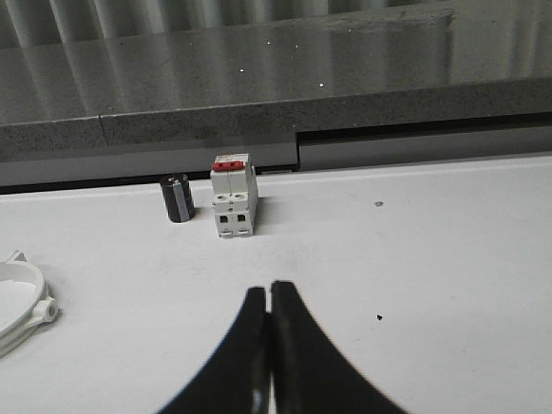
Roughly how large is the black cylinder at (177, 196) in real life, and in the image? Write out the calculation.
True span ≈ 5.2 cm
Endpoints: (172, 174), (183, 222)
Span in pixels = √((183 - 172)² + (222 - 174)²) = 49 px
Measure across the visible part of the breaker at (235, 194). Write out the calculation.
True span ≈ 8.4 cm
Endpoints: (232, 154), (238, 235)
Span in pixels = √((238 - 232)² + (235 - 154)²) = 81 px
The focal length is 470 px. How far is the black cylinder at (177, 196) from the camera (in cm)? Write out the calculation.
Depth = focal length · true span / span in pixels = 470 · 5.2 / 49 = 49.9 cm
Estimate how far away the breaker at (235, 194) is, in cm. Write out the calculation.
Depth = focal length · true span / span in pixels = 470 · 8.4 / 81 = 48.7 cm
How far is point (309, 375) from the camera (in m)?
0.074
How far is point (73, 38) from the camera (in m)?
1.090
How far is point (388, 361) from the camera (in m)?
0.315
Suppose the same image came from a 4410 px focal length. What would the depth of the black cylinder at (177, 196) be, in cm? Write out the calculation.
Depth = focal length · true span / span in pixels = 4410 · 5.2 / 49 = 468.0 cm
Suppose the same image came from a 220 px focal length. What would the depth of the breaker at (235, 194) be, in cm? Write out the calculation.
Depth = focal length · true span / span in pixels = 220 · 8.4 / 81 = 22.8 cm
